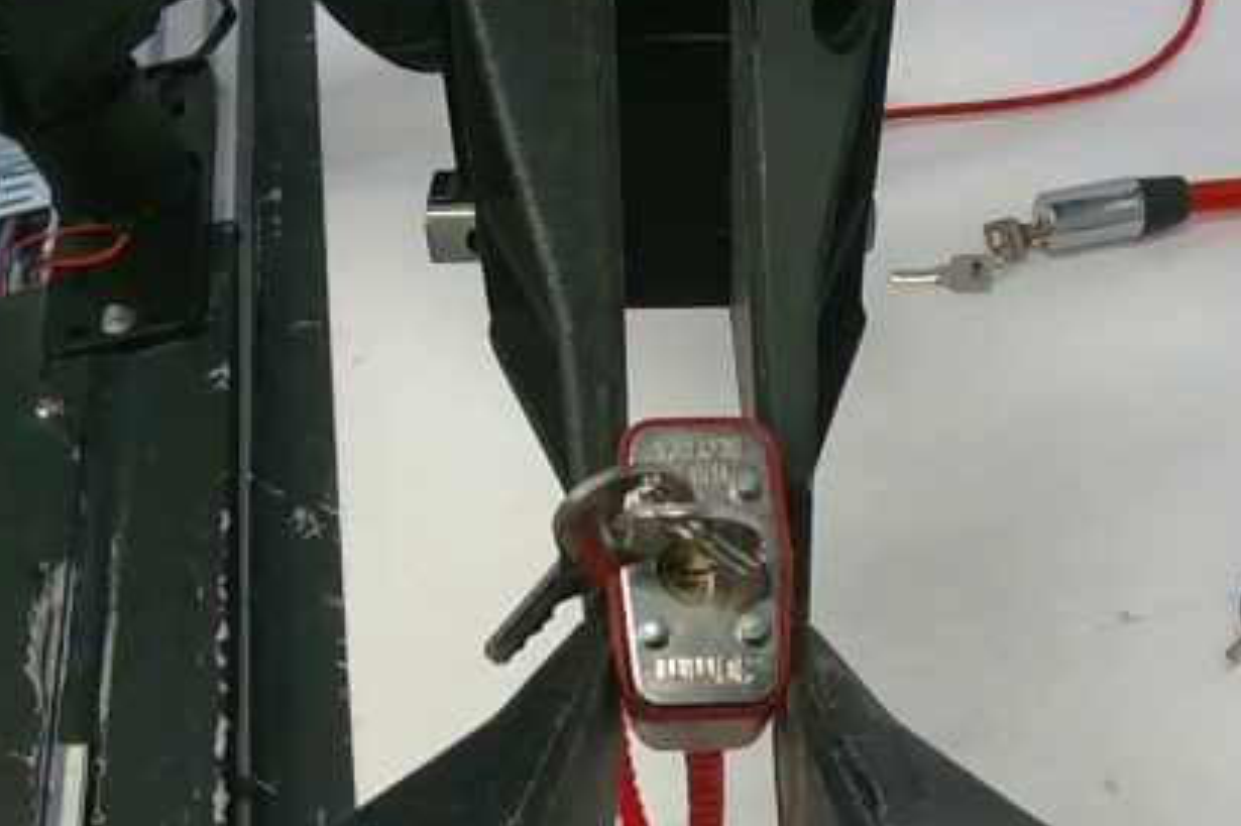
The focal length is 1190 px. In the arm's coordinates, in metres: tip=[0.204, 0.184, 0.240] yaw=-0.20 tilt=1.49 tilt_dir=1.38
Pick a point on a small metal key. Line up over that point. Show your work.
Small metal key: at (594, 503)
Going straight down, the gripper lands at: (698, 651)
Error right in the image: about -0.006 m
Error up in the image: about -0.003 m
Image right, in the arm's axes = (cos(yaw), sin(yaw)) = (cos(-0.20), sin(-0.20)) = (0.980, -0.199)
Image up, in the arm's axes = (-sin(yaw), cos(yaw)) = (0.199, 0.980)
Move = error right * image right + error up * image up = -0.006 * (0.980, -0.199) + (-0.003) * (0.199, 0.980) = (-0.006, -0.002) m
Goal = tip + move = (0.204, 0.184) + (-0.006, -0.002) = (0.198, 0.182) m
Distance to move = sqrt((-0.006)^2 + (-0.002)^2) = 0.006 m
Already lined up (within 0.02 m)? 0.006 < 0.02, so yes
